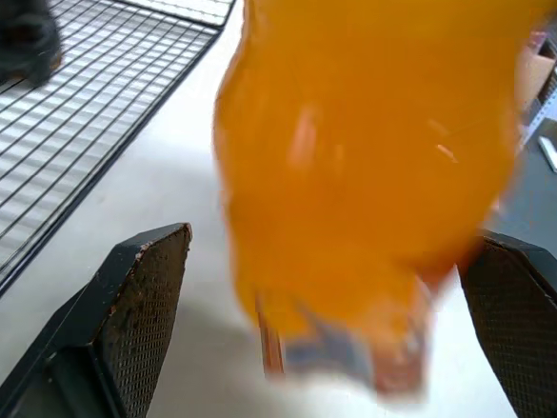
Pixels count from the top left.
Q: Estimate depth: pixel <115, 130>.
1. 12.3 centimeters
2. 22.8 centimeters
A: 2.
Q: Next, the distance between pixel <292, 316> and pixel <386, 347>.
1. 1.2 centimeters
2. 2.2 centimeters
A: 2.
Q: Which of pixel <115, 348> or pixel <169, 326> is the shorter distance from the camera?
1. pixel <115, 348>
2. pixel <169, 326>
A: 1.
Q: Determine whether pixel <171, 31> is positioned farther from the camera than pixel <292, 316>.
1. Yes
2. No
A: 1.
